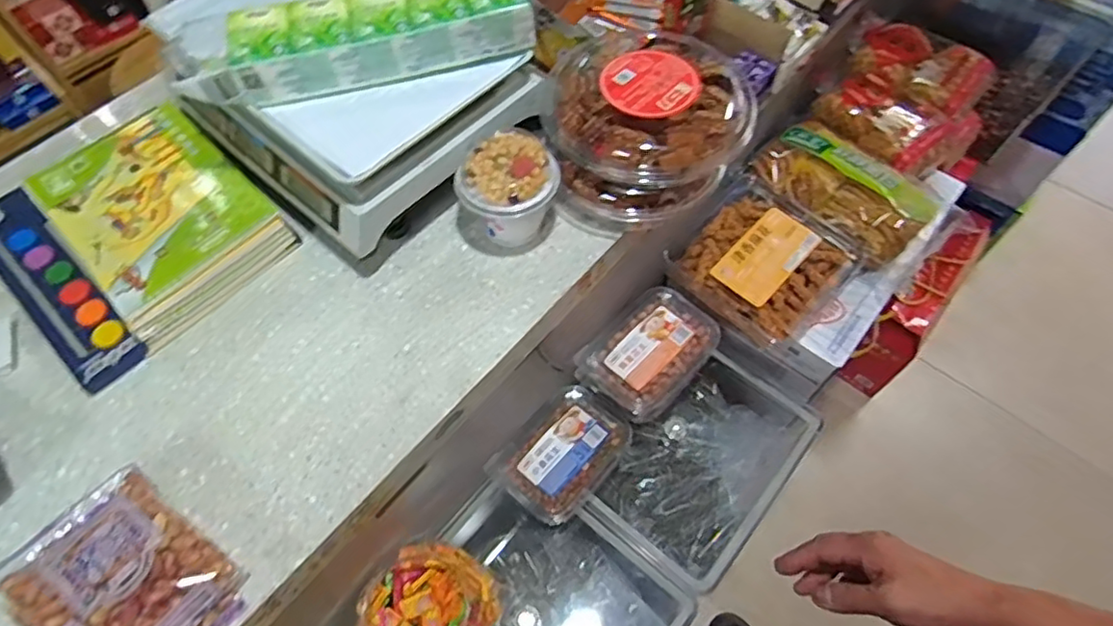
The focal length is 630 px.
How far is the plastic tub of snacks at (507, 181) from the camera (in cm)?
60.0
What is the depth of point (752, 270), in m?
0.827
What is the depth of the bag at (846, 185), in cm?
87.1
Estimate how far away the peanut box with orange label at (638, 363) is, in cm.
81.6
